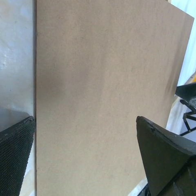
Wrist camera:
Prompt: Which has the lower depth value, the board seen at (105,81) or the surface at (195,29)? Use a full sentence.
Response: Between the surface at (195,29) and the board seen at (105,81), the nearer to the camera turns out to be the board seen at (105,81).

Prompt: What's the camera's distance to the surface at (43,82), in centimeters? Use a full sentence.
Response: From the viewpoint of this photo, the surface at (43,82) is 15 cm away.

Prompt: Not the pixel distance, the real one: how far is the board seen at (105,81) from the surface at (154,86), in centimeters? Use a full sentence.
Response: In the real scene, the board seen at (105,81) and the surface at (154,86) are separated by 18 cm, point to point.

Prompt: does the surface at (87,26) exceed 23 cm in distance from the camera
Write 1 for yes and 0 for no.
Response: 0

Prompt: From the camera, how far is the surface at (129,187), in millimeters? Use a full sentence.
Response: The z-distance from the camera to the surface at (129,187) is 410 mm.

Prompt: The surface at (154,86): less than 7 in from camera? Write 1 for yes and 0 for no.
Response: 0

